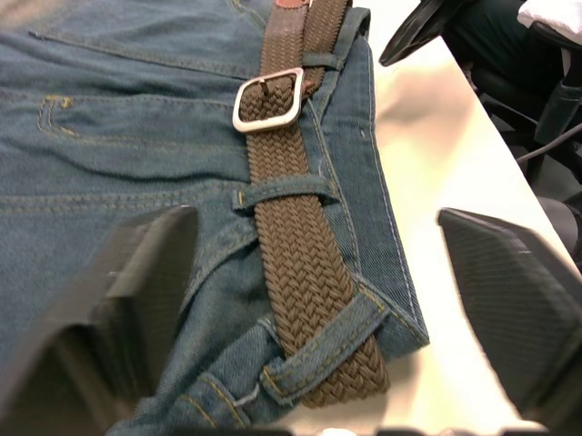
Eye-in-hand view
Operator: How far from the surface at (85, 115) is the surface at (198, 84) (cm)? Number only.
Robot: 7.9
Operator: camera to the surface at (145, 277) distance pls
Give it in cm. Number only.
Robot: 6.3
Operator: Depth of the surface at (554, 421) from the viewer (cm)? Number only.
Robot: 6.0
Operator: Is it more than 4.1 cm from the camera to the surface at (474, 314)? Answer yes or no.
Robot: yes
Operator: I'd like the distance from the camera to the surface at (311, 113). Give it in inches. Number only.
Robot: 9.3
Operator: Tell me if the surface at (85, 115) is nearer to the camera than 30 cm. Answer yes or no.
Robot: yes
